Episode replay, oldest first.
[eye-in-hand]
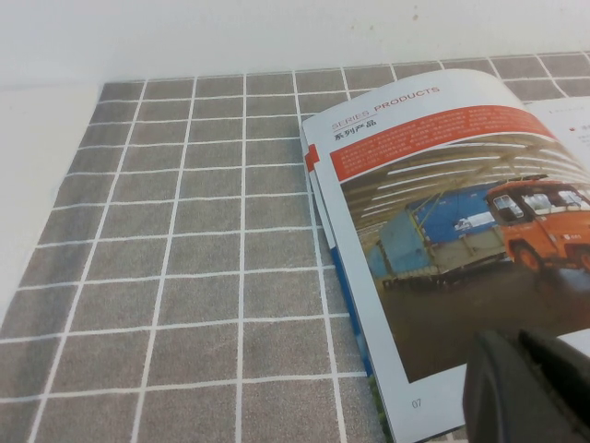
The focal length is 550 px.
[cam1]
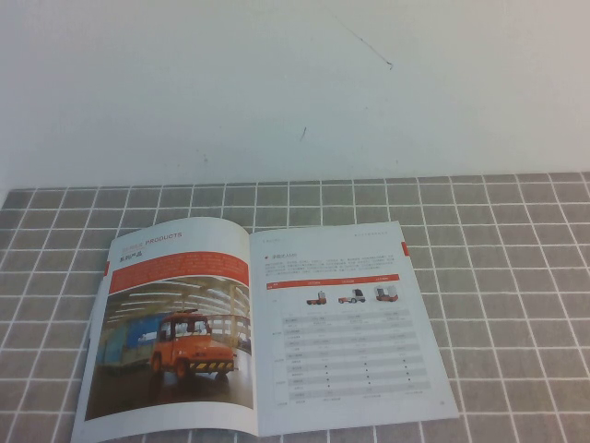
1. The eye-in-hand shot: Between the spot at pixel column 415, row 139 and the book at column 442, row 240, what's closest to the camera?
The book at column 442, row 240
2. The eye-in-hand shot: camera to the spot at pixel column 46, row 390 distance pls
10.8 inches
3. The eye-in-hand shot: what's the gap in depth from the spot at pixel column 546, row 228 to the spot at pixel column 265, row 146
5.9 inches
